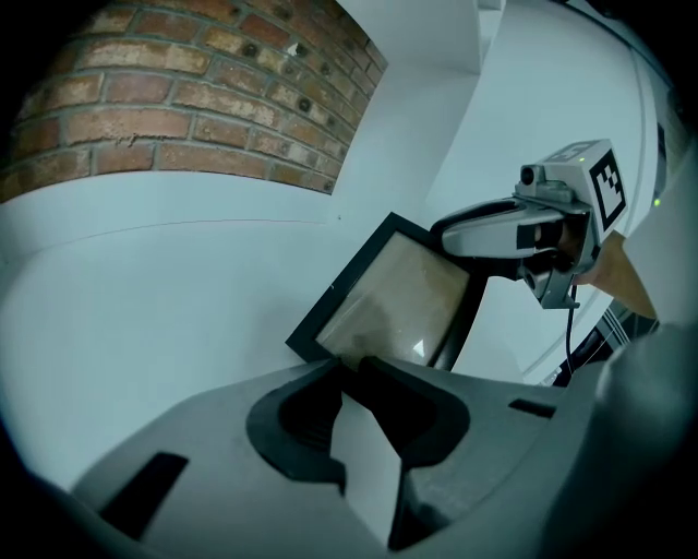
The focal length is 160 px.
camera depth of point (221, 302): 13 centimetres
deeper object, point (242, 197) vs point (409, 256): Point (242, 197)
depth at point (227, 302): 13 centimetres
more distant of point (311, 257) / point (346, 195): Point (346, 195)
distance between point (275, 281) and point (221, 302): 7 centimetres
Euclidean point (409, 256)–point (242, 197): 30 centimetres
